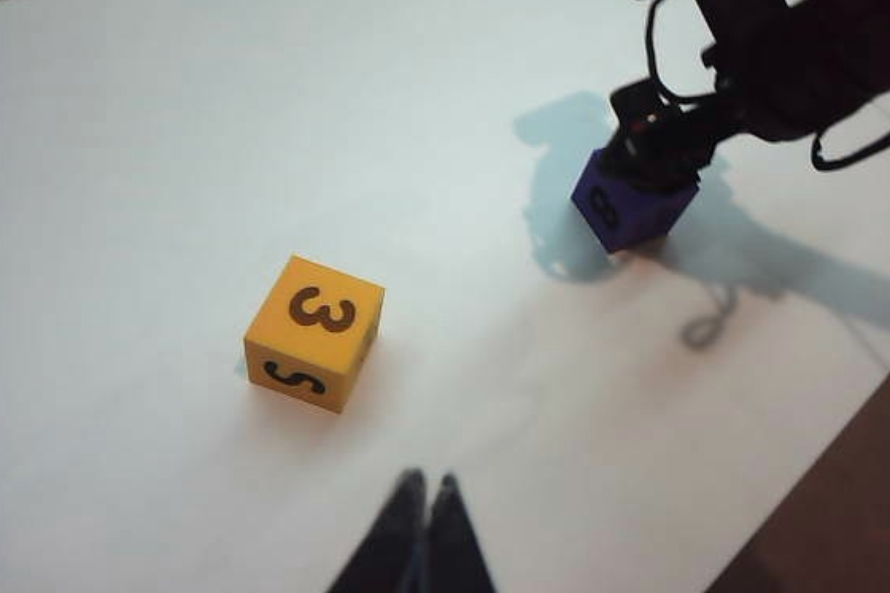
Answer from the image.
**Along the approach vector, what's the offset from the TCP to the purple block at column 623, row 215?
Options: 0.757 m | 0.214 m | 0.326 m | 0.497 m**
0.326 m

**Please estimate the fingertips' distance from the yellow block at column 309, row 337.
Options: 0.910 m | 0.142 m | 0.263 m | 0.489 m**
0.263 m

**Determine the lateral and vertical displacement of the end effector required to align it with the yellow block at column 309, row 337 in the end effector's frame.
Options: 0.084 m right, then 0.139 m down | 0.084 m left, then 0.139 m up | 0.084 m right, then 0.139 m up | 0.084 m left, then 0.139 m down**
0.084 m left, then 0.139 m down

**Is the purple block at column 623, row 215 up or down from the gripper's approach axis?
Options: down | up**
down

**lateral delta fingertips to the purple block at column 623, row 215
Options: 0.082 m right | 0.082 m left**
0.082 m right

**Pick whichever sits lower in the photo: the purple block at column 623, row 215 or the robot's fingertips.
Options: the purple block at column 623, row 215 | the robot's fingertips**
the robot's fingertips

